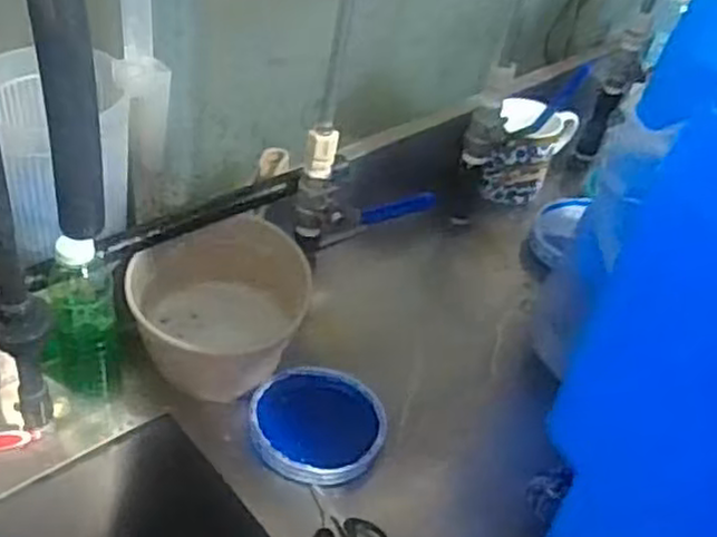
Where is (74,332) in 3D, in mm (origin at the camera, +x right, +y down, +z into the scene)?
(-258, 57, 675)

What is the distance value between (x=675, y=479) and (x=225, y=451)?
1.194 feet

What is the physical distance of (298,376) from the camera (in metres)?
0.750

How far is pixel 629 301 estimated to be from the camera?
0.531 metres

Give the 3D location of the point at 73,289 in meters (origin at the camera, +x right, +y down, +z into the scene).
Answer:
(-0.254, 0.018, 0.667)

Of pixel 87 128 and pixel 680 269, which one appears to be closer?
pixel 87 128

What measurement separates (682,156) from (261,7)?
0.725 metres

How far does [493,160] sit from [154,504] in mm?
594

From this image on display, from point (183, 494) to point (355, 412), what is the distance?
33.3 centimetres

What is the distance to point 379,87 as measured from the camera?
3.360 feet

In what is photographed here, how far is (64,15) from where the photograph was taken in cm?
27.4

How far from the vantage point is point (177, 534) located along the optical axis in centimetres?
94.1

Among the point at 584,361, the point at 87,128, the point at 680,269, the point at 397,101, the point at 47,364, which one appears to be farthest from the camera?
the point at 397,101

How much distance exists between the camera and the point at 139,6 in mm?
712

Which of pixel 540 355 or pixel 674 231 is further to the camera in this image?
pixel 540 355

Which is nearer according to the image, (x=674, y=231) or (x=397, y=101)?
(x=674, y=231)

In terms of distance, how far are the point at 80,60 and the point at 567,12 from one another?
3.309 feet

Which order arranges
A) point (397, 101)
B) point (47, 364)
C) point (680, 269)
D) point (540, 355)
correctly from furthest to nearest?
point (397, 101) → point (540, 355) → point (47, 364) → point (680, 269)

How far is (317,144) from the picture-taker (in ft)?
2.400

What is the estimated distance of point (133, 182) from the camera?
82.1 centimetres

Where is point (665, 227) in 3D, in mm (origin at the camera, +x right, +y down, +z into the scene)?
(173, -21, 498)

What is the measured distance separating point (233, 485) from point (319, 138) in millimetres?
325

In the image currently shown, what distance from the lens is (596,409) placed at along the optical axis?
0.573m
